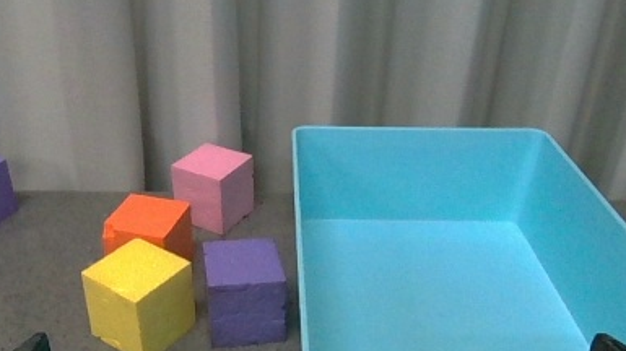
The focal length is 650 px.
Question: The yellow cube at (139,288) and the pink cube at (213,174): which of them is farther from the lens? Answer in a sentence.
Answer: In this photo, of the yellow cube at (139,288) and the pink cube at (213,174), the more distant one is the pink cube.

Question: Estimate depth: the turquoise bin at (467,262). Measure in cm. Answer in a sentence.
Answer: Looking through the camera, the turquoise bin at (467,262) is about 59.8 cm away.

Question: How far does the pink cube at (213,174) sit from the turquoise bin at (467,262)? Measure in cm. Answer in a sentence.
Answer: The estimated distance from the pink cube at (213,174) to the turquoise bin at (467,262) is 25.3 cm.

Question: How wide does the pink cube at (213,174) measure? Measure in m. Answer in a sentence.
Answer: A gripper closing on the pink cube at (213,174) needs an opening of about 0.082 m.

